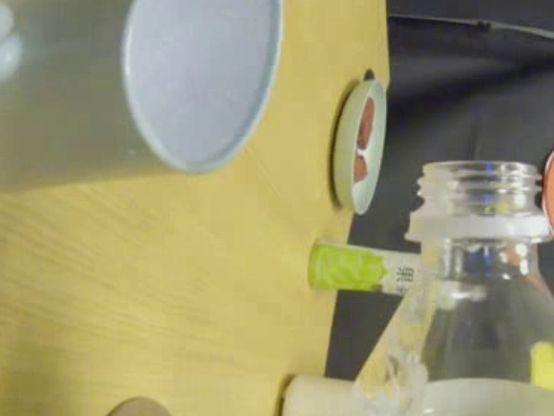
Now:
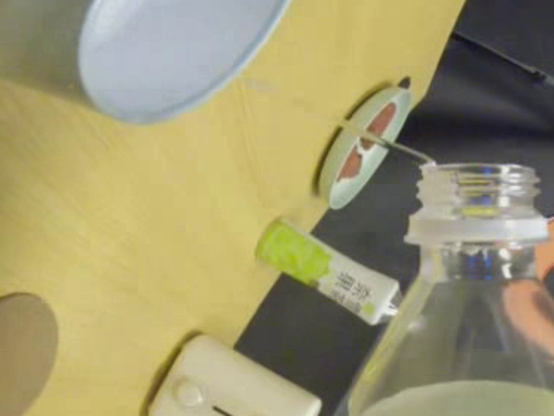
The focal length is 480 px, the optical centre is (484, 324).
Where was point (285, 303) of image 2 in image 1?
[355, 317]
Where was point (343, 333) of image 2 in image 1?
hidden
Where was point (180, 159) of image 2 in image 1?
[212, 215]
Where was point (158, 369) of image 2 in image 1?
out of view
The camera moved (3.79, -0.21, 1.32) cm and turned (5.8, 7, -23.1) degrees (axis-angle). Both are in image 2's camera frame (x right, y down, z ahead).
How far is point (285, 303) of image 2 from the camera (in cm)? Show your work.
In image 1: (355, 317)
Lens distortion: too large to triangulate
Depth by eye ≈ 79.0 cm
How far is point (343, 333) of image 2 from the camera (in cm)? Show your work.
In image 1: hidden, so can't triangulate
Depth by eye ≈ 77.1 cm
